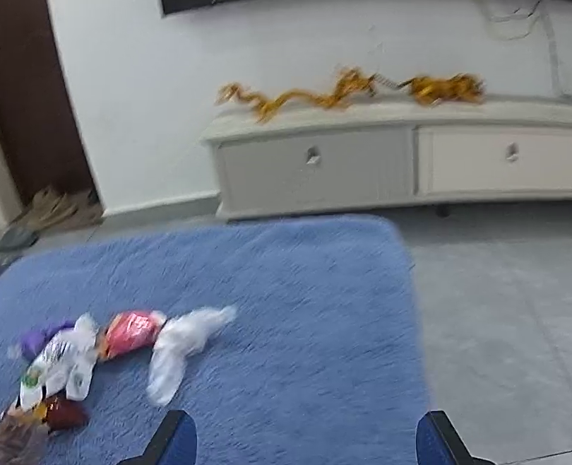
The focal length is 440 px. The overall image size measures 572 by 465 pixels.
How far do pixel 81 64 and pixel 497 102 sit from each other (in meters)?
1.518

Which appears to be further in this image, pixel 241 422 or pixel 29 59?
pixel 29 59

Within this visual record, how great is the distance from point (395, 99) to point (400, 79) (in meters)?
0.113

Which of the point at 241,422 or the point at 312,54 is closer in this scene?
the point at 241,422

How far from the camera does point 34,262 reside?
58.3 cm

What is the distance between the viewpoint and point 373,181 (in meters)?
1.327

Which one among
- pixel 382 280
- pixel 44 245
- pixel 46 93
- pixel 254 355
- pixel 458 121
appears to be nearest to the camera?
pixel 254 355

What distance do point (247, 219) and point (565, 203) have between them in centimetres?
123.8

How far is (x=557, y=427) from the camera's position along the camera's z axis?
2.209ft

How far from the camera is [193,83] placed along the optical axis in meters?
1.494

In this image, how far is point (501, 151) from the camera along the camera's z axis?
124.4cm

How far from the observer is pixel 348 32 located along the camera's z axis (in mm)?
1373

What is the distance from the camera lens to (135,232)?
174.7cm

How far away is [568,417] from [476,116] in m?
0.897

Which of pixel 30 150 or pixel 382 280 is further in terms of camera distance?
pixel 30 150

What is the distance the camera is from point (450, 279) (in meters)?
1.152

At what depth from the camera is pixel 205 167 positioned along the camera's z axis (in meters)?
1.646

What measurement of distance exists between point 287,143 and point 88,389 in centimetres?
104.0

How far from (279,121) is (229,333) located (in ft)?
3.380

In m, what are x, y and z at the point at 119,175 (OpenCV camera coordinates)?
(-0.677, -0.251, 1.685)

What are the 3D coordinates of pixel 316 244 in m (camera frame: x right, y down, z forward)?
(0.034, 0.013, 0.477)

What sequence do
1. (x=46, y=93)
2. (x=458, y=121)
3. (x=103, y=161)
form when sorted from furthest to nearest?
(x=46, y=93) → (x=103, y=161) → (x=458, y=121)

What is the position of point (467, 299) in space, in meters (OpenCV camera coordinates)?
(0.479, 0.165, 1.068)
